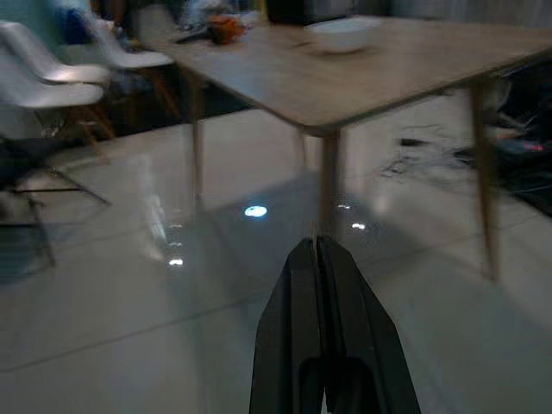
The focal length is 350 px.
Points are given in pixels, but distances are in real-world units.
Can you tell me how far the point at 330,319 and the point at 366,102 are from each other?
47.1cm

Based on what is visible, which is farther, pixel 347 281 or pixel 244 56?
pixel 244 56

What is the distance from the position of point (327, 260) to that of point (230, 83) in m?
0.651

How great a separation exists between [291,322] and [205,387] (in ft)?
2.964

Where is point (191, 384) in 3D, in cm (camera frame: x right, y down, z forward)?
(-20.7, 43.9, 86.5)

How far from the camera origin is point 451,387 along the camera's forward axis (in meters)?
0.807

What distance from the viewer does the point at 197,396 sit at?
0.840m

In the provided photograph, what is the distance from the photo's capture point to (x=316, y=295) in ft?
0.261

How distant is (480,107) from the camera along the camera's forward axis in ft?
2.544

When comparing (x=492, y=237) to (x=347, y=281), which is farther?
(x=492, y=237)

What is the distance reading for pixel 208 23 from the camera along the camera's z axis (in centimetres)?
100.4

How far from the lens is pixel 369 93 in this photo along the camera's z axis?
1.744 ft

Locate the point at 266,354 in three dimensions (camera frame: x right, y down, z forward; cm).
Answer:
(-0.2, 3.0, 6.9)

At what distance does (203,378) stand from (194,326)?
163 millimetres

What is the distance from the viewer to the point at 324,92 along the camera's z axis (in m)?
0.556

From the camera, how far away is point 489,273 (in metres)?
1.039

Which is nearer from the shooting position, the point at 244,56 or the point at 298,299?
the point at 298,299

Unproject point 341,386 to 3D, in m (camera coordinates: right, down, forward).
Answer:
(0.012, 0.036, 0.069)

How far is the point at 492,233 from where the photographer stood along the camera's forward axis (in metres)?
0.965

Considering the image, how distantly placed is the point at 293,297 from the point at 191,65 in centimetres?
85.8
